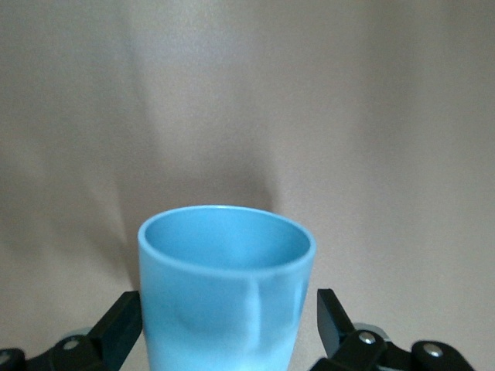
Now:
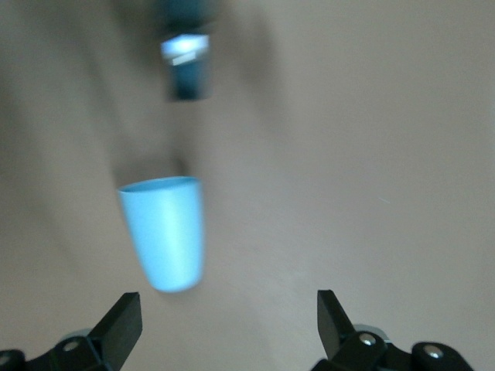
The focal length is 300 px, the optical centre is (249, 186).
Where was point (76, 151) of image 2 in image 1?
[53, 121]
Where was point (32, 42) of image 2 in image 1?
out of view
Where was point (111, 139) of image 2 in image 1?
[126, 111]
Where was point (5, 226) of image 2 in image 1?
out of view
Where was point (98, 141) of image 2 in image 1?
[100, 110]
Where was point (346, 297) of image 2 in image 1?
out of view
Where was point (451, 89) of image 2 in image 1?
out of view
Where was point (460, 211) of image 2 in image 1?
out of view
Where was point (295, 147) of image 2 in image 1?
[432, 183]
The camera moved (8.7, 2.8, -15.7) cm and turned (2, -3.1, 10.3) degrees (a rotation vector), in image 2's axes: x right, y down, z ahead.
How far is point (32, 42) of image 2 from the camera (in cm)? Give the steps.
Same point in image 1: out of view, so can't triangulate
Estimated depth ≈ 30.9 cm
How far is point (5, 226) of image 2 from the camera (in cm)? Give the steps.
Same point in image 1: out of view, so can't triangulate
Estimated depth ≈ 31.4 cm
